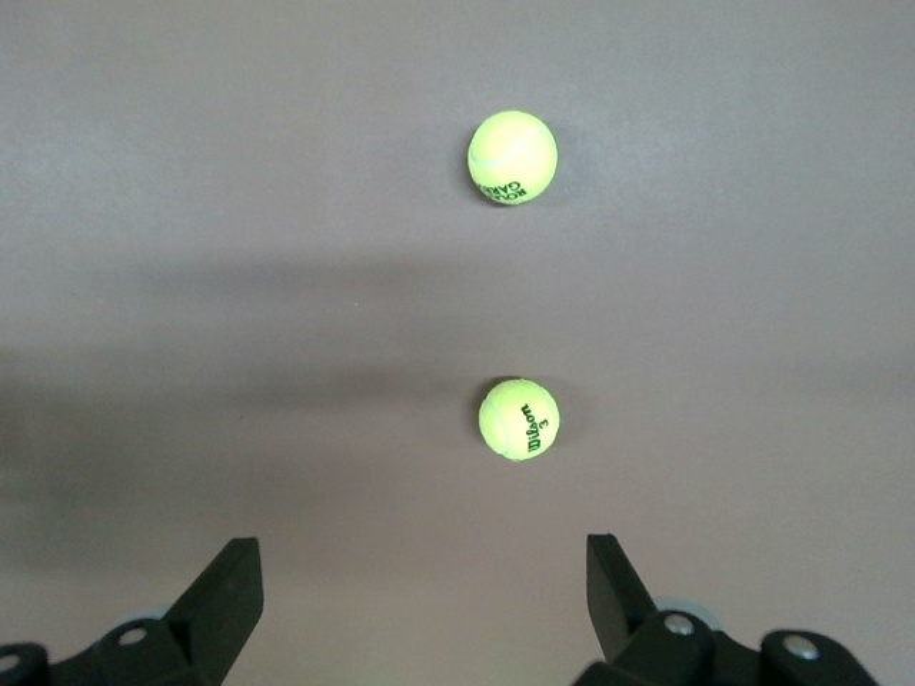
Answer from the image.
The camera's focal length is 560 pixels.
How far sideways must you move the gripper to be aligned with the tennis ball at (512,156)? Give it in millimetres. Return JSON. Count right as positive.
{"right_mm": 51}

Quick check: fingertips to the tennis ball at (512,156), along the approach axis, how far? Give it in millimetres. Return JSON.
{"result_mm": 257}

